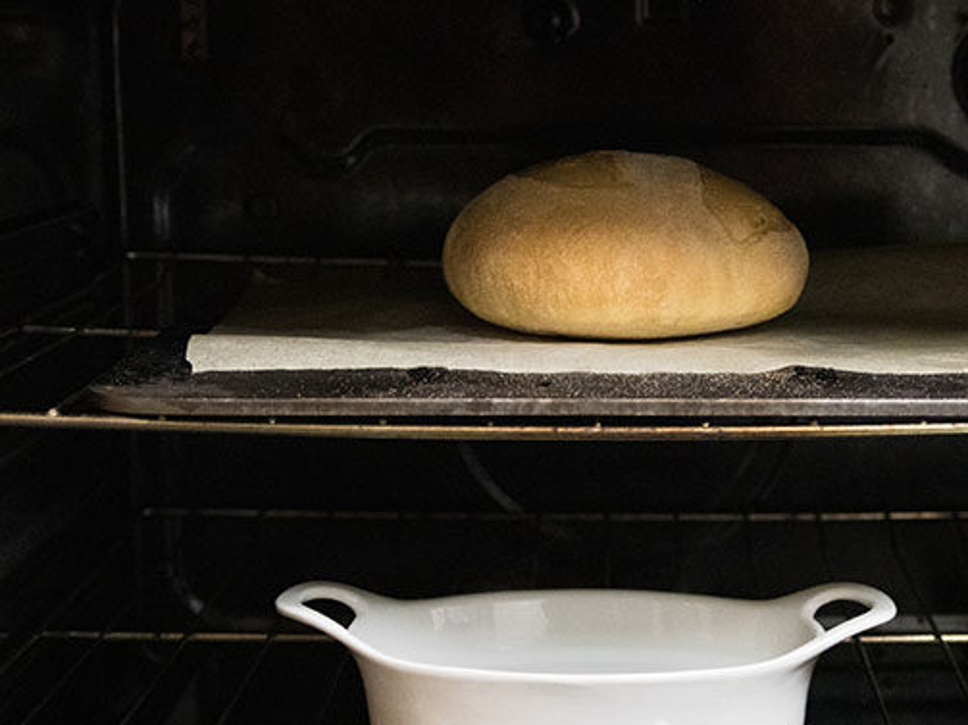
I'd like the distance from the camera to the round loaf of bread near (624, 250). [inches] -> about 41.8 inches
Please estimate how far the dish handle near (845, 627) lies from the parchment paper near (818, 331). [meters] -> about 0.151 meters
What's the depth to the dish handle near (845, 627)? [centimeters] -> about 102.9 centimeters
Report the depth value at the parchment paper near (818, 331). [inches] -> about 43.9 inches
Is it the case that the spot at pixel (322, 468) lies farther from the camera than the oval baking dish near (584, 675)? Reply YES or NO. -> YES
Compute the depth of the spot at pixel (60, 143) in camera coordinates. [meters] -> about 1.164 meters
